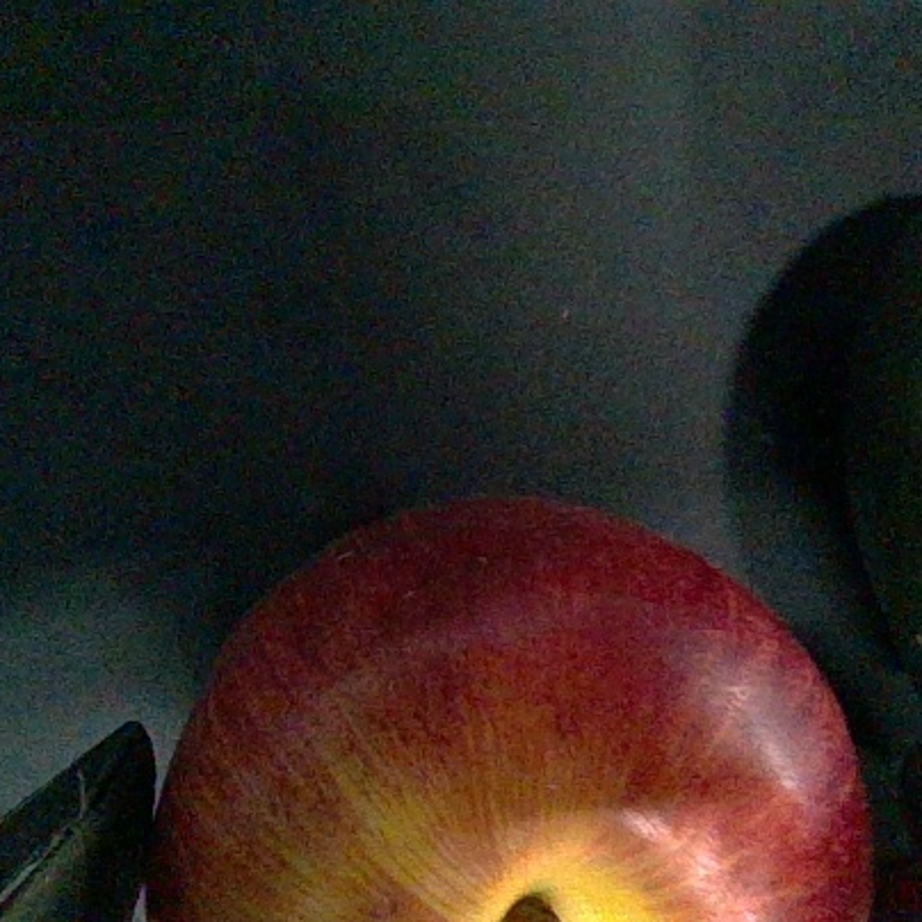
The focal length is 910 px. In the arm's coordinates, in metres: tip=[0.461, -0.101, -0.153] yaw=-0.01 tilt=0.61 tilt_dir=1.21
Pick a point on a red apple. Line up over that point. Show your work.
Red apple: at (512, 799)
Spot straight below the gripper: (524, 762)
Gap right in the image ≈ -0.010 m
Gap up in the image ≈ 0.002 m
Image right, in the arm's axes = (cos(yaw), sin(yaw)) = (cos(-0.01), sin(-0.01)) = (1.000, -0.010)
Image up, in the arm's axes = (-sin(yaw), cos(yaw)) = (0.010, 1.000)
Move = gap right × image right + gap up × image up = -0.010 × (1.000, -0.010) + 0.002 × (0.010, 1.000) = (-0.010, 0.002) m
Target = tip + move = (0.461, -0.101) + (-0.010, 0.002) = (0.451, -0.099) m
Length of the move = √((-0.010)² + 0.002²) = 0.010 m
Already lined up (within 0.02 m)? 0.010 < 0.02, so yes
